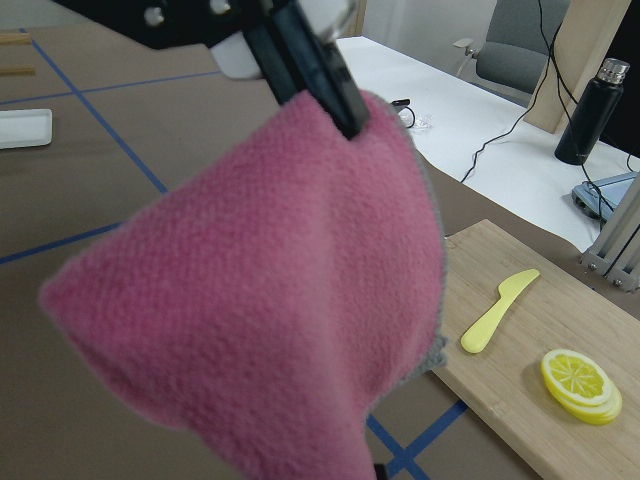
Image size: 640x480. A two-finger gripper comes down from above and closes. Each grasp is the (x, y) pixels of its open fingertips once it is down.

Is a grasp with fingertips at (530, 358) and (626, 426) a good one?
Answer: Yes

